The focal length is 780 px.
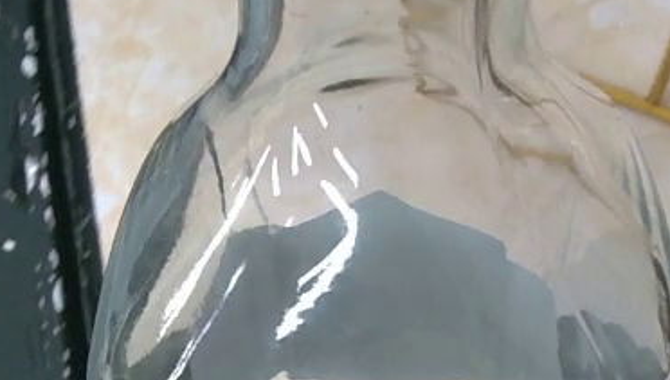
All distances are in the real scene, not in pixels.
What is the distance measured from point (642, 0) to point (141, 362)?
0.958 feet

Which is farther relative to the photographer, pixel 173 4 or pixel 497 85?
pixel 173 4

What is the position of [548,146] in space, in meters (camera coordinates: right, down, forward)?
(0.021, -0.004, 0.076)

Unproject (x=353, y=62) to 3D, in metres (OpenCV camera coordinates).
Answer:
(0.002, -0.012, 0.073)

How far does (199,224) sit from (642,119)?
258 millimetres

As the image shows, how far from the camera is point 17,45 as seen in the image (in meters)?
0.425

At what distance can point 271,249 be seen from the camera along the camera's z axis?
0.257 feet

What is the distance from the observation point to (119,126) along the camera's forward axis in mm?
388

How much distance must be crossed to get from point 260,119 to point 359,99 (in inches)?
0.43

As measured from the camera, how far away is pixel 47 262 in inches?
14.73

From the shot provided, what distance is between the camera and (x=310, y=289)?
0.253ft

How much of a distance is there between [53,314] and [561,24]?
0.847ft

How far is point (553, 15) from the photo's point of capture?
32.8cm

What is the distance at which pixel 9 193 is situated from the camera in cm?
39.5

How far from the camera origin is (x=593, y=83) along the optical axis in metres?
0.311

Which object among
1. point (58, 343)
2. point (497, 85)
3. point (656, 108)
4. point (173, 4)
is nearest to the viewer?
point (497, 85)

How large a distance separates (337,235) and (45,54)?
14.96 inches

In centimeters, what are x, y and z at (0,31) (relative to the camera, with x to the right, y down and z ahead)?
(-17.2, -8.2, 43.3)

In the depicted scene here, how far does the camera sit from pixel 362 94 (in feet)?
0.245

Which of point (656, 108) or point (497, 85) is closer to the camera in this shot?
point (497, 85)

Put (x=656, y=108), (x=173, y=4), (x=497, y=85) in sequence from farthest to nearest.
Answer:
(x=173, y=4), (x=656, y=108), (x=497, y=85)
